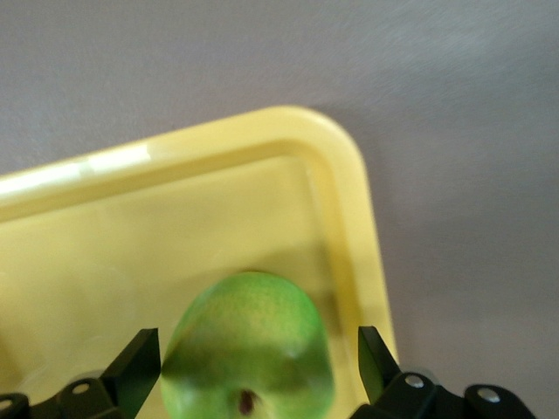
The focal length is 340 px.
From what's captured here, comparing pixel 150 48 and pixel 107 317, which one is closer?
pixel 150 48

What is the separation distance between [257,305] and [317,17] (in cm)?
13.5

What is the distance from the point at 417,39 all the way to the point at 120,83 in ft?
0.484

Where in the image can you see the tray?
(349, 175)

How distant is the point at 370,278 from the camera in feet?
0.521

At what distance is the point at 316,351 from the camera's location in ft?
0.462

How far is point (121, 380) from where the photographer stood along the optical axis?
11.4cm

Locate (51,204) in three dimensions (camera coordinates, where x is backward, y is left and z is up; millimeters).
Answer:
(-167, 115, 3)

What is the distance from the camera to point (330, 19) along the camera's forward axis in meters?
0.159

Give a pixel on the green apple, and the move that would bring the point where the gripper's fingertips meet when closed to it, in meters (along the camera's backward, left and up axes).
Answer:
(248, 349), offset (0.034, 0.002, 0.006)

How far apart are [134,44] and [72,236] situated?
106 mm

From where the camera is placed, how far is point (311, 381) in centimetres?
13.4

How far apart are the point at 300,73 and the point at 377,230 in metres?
0.091

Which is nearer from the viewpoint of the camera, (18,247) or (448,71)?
(448,71)

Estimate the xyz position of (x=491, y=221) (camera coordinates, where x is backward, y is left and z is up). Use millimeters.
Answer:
(-183, -115, -6)

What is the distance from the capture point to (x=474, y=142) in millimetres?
173

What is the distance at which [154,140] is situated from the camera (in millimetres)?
144

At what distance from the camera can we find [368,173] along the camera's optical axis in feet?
0.579
